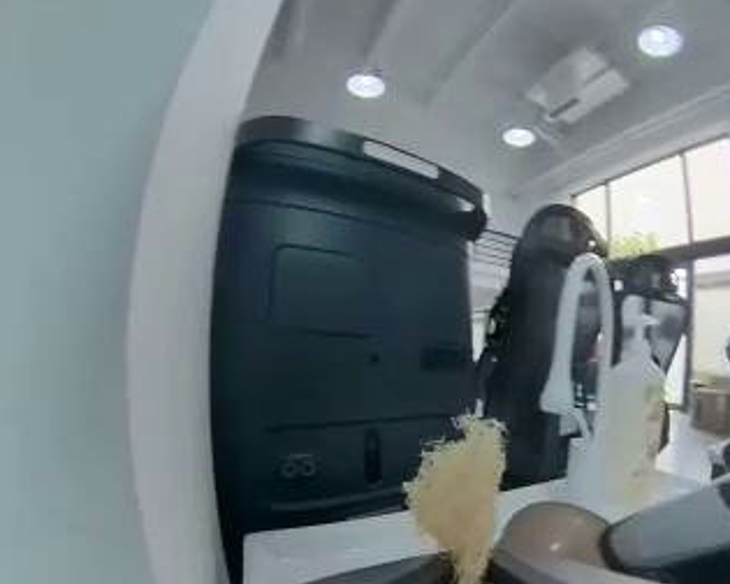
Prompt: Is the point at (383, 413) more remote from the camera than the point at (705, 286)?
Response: Nope.

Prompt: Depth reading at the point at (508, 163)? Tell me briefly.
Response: Somewhere near 619.3 centimeters.

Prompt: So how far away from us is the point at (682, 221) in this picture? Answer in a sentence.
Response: It's roughly 401.4 centimeters from the lens.

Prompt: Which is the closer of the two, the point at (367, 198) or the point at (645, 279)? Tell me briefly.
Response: Should be the point at (367, 198).

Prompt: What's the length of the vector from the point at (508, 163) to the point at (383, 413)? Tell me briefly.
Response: Best guess: 674.1 centimeters.

